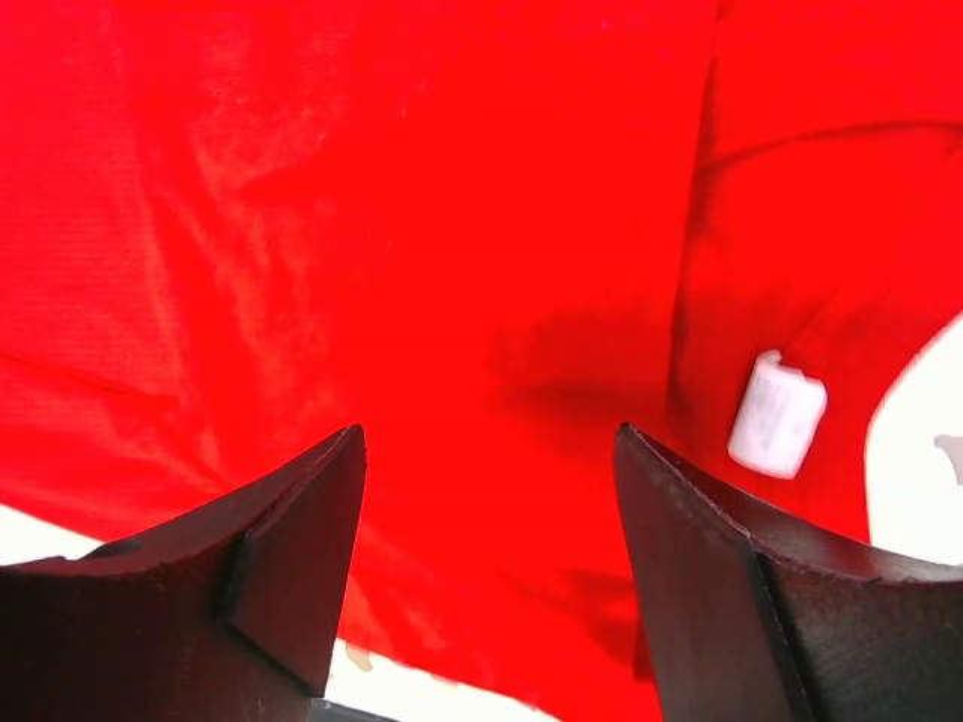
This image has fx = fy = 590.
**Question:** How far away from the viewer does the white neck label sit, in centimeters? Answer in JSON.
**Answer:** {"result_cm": 14.5}

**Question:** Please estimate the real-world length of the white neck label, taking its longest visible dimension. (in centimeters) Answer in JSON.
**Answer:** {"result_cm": 2.7}

